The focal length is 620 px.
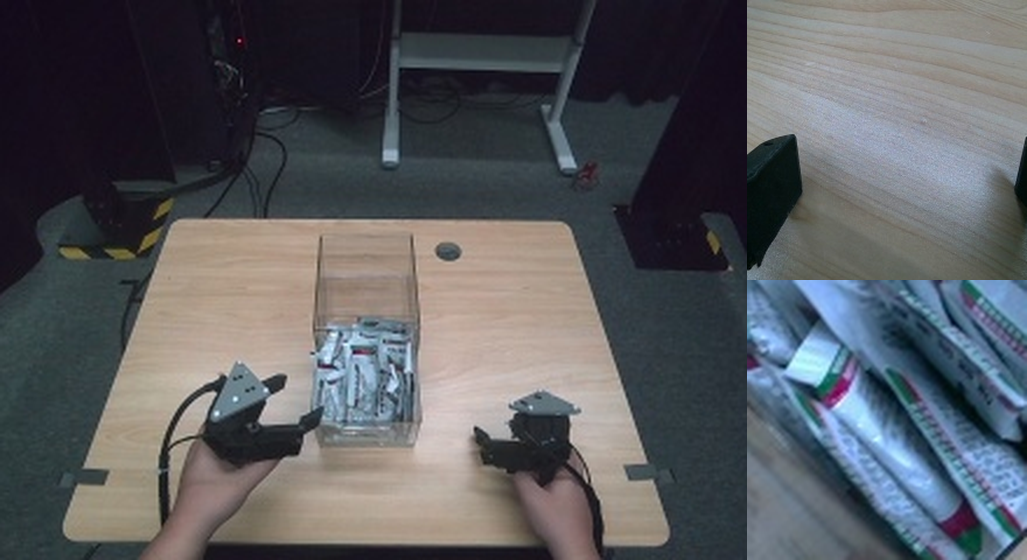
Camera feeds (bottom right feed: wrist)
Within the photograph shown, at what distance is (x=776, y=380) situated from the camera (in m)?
0.147

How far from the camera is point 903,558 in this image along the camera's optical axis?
0.130 meters

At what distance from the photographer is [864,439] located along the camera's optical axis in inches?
6.27

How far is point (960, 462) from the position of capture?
0.556ft

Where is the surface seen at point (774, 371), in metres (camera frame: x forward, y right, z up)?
(0.172, -0.032, 0.014)

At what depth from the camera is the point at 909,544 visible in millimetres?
132

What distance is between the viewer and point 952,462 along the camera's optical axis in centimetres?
16.6

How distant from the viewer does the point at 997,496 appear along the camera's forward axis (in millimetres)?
169

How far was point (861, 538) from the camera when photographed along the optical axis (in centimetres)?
13.9

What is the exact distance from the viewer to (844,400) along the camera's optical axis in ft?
0.518

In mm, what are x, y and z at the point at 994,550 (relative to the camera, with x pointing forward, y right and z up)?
(160, 26, -33)

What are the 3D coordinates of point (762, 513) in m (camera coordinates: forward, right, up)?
(0.175, -0.036, -0.027)

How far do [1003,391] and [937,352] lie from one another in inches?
0.94

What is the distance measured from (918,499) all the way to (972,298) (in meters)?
0.069
